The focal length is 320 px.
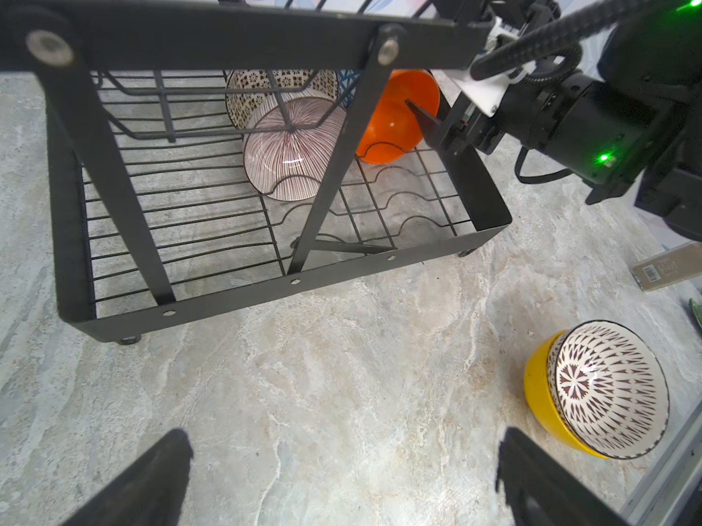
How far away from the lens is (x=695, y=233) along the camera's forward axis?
8.25 inches

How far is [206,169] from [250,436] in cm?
25.4

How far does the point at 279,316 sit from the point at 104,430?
6.01 inches

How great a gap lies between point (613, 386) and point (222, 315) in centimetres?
40.3

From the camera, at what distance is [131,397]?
249mm

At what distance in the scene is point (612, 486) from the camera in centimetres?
35.2

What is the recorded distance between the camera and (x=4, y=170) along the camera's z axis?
0.282 metres

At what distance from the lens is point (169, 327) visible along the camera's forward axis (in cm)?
27.6

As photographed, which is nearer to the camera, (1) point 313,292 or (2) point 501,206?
(1) point 313,292

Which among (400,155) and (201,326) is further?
(400,155)

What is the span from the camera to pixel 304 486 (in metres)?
0.262

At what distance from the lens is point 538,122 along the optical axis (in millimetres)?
252

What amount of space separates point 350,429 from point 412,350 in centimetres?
9.8

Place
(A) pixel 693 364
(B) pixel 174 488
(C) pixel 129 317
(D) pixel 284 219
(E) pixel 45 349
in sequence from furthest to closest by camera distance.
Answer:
(A) pixel 693 364 > (D) pixel 284 219 > (E) pixel 45 349 > (C) pixel 129 317 > (B) pixel 174 488

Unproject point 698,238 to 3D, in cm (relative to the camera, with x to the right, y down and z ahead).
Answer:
(22.5, -1.5, 21.1)

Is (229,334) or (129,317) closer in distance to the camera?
(129,317)

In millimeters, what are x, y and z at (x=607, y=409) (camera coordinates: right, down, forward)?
(264, 141, 333)

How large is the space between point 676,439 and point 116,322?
0.619 m

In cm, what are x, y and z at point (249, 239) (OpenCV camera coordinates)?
(-10.6, -2.3, 32.8)

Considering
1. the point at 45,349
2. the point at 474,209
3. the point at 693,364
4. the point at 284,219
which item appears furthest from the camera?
the point at 693,364

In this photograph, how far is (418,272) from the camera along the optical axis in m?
0.381

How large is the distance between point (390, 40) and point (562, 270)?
46.0cm

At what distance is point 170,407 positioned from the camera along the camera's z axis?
0.835 ft
